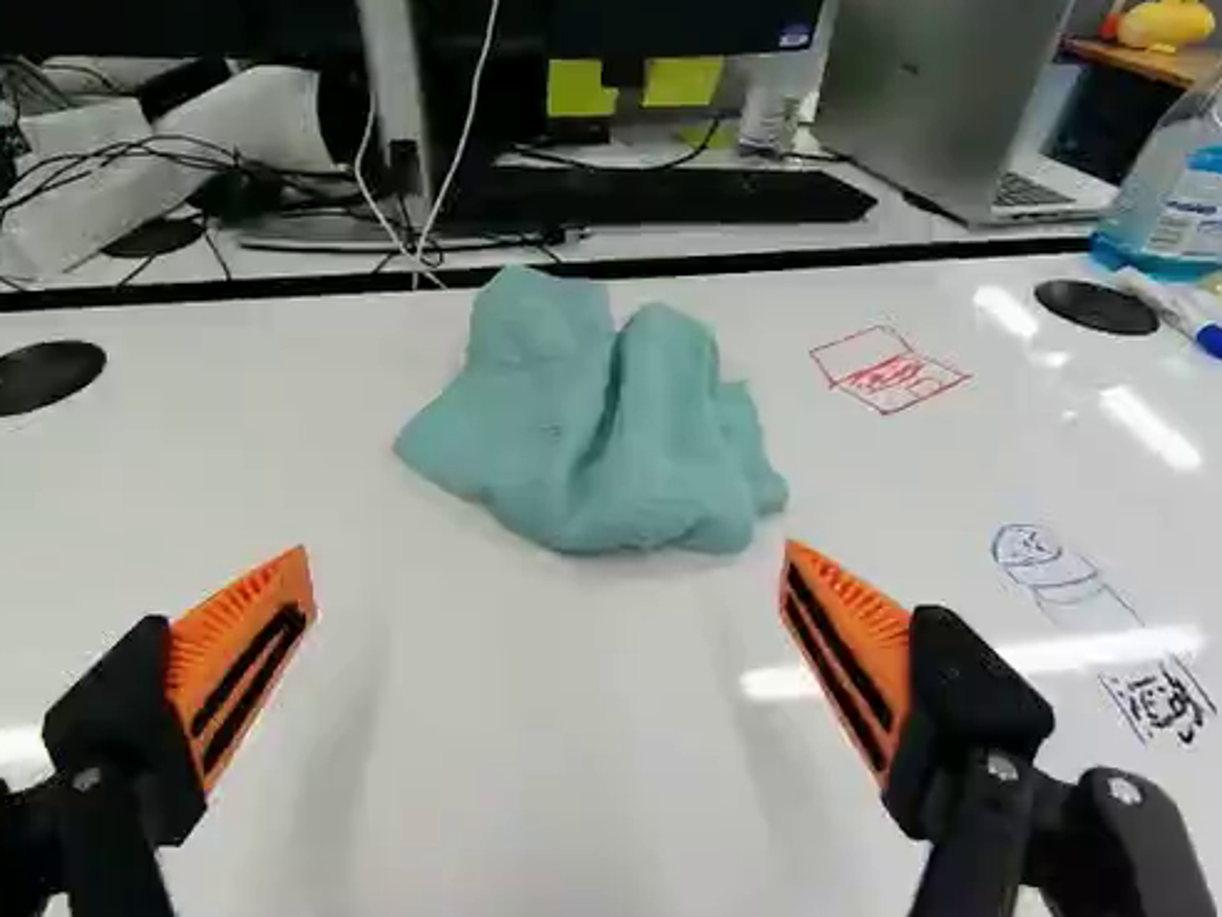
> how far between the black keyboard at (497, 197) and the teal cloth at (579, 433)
Around 345 mm.
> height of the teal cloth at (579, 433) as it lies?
It's 46 mm tall.
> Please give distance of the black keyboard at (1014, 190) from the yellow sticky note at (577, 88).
Roughly 483 mm in a straight line.
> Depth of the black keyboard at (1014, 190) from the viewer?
Maybe 632 mm.
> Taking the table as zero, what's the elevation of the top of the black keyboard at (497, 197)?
It reaches 30 mm.
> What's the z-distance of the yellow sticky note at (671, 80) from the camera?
Roughly 632 mm from the viewpoint.
